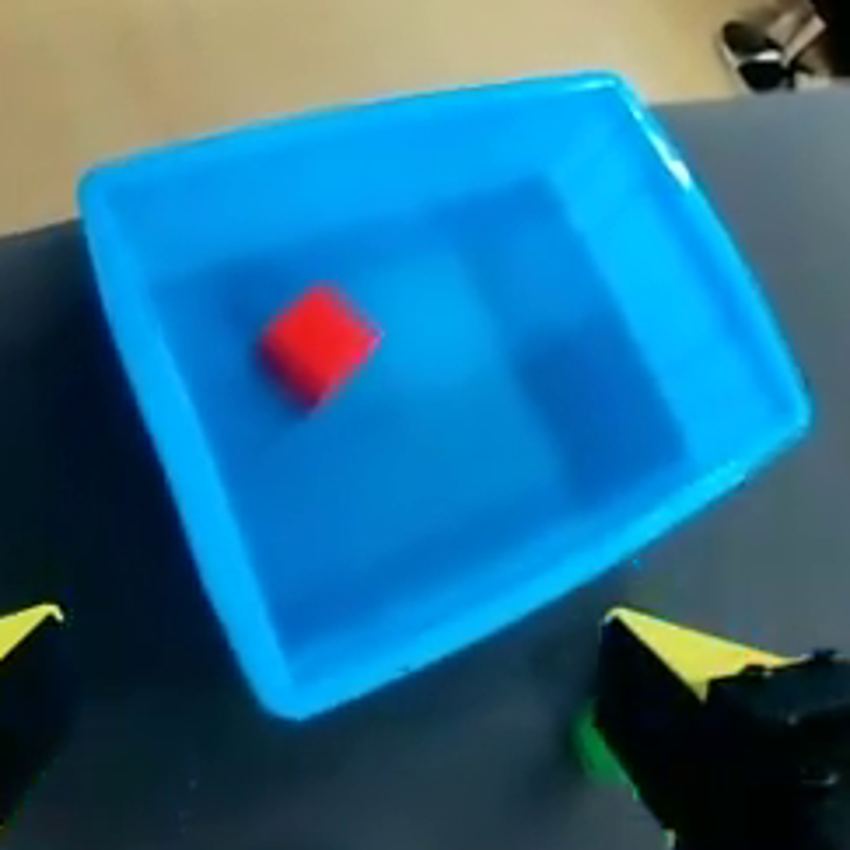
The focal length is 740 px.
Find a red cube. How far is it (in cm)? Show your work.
Location: (316, 344)
Edges: (281, 379), (350, 310)
Size in pixels = √((350 − 281)² + (379 − 310)²) = 98 px
True size ≈ 3.3 cm
Distance = focal length × true size / size in pixels = 740 × 3.3 / 98 = 24.9 cm
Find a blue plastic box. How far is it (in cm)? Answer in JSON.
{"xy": [582, 379], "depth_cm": 30.0}
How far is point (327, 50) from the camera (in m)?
1.286
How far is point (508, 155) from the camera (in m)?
0.298
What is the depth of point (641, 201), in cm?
28.6
